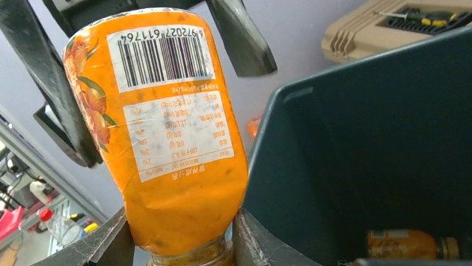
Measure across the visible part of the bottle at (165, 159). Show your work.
Real span ≈ 5.2 cm
Edges: (113, 179), (239, 132)
Span in the image = √((239 - 113)² + (179 - 132)²) = 134 px
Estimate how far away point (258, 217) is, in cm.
32.5
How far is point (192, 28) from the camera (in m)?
0.120
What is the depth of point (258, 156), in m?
0.349
